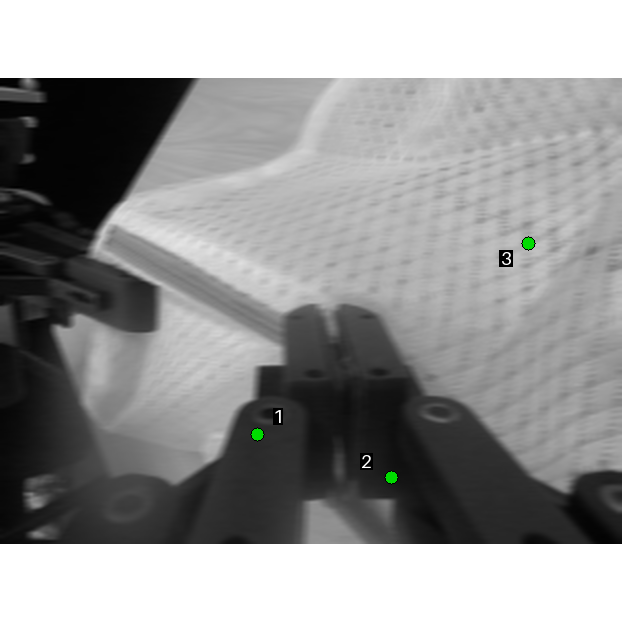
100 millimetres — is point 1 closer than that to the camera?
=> yes
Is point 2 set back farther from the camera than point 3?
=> no
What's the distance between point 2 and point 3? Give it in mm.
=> Roughly 89 millimetres.
